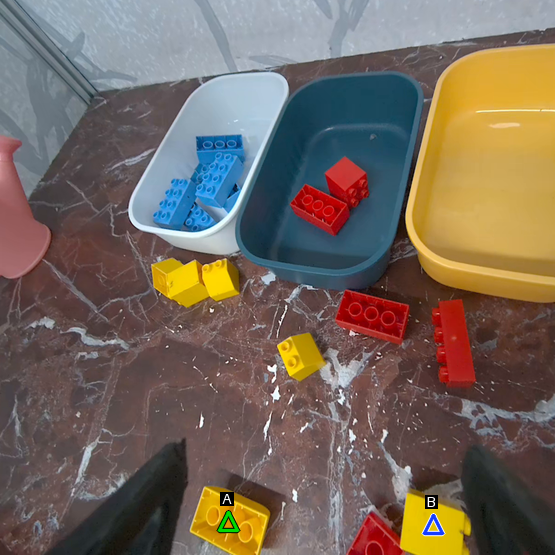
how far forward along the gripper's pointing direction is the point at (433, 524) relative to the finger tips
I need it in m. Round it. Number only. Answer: 0.06
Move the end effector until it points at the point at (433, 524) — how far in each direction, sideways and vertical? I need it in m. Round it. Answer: right by 0.08, down by 0.15
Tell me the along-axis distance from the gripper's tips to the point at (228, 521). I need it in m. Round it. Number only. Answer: 0.08
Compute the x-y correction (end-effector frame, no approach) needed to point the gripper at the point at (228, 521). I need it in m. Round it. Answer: left by 0.08, down by 0.20
